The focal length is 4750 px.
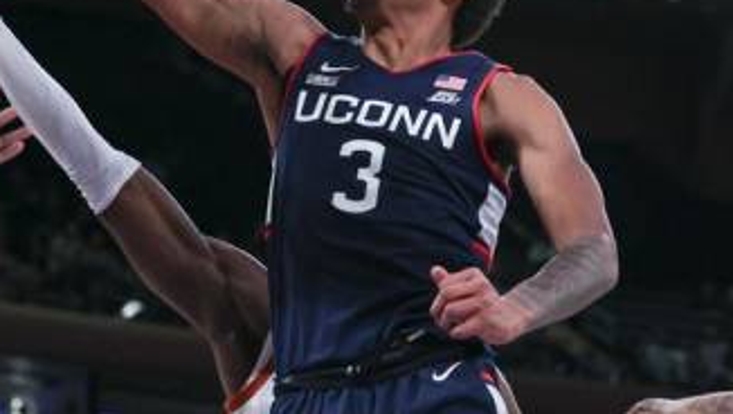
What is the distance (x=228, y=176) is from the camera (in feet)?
183

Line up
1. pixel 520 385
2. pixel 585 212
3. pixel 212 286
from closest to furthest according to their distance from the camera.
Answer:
pixel 585 212
pixel 212 286
pixel 520 385

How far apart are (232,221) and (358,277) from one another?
45.8 meters

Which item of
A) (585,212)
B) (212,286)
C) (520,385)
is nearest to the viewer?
(585,212)

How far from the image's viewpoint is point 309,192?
874 cm

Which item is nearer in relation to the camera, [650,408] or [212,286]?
[650,408]

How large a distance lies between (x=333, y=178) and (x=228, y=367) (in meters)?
2.47

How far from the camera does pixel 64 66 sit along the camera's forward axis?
5663 centimetres

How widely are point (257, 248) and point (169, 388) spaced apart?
191 centimetres

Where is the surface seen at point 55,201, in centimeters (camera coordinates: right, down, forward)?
(-337, -6, 5140)

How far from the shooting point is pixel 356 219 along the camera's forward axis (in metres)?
8.63

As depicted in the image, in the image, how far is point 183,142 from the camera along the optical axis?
186 ft

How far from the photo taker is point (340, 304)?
8.62 metres

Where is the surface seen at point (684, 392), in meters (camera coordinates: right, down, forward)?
(3.33, 1.94, 49.63)

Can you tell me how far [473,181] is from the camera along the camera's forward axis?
345 inches

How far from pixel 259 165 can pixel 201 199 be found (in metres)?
1.73

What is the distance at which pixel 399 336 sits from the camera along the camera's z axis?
851 cm

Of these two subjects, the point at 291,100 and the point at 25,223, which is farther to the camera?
the point at 25,223

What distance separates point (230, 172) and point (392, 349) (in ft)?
156

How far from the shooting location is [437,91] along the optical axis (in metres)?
8.87

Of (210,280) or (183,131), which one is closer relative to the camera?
(210,280)

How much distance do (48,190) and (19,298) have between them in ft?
21.7

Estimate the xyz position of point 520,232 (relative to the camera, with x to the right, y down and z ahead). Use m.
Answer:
(1.90, 0.32, 58.58)
